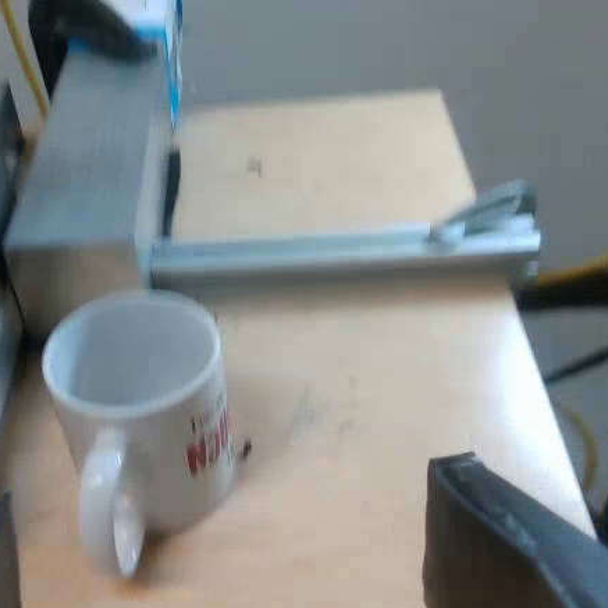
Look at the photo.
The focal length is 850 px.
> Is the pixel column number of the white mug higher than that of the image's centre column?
no
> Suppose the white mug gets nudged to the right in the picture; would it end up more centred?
yes
